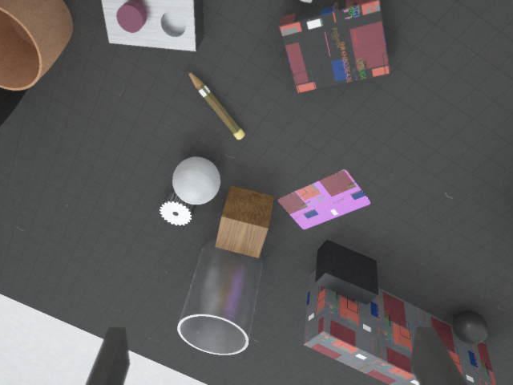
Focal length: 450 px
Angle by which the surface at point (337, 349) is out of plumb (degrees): 90
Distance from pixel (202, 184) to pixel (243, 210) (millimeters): 57
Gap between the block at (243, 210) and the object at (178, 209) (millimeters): 35
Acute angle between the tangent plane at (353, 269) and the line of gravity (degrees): 0
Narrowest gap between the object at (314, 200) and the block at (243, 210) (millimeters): 5
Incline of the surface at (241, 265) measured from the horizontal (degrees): 90
